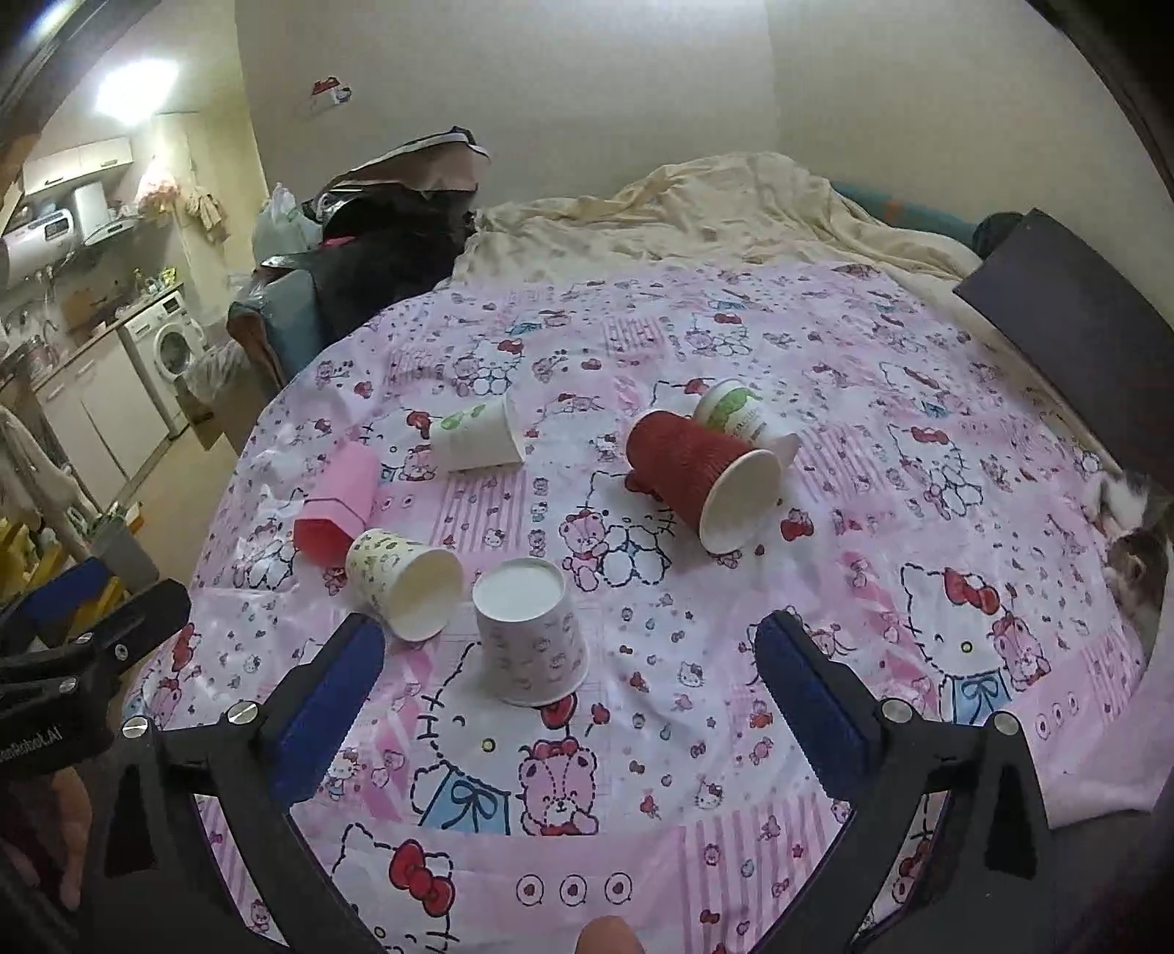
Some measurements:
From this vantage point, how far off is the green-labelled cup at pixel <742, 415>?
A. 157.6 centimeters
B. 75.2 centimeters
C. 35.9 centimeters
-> C
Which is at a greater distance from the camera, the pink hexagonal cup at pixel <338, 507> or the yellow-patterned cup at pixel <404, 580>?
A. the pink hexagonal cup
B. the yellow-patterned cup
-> A
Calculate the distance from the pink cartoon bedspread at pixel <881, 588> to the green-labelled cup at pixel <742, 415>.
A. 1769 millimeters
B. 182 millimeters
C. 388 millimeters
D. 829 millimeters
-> B
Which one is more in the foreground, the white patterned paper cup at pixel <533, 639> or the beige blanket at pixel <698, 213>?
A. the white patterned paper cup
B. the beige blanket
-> A
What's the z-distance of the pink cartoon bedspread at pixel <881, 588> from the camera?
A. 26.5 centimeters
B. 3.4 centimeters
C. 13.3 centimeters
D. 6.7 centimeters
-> A
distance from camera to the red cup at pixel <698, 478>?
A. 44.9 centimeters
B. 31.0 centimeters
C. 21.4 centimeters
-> B
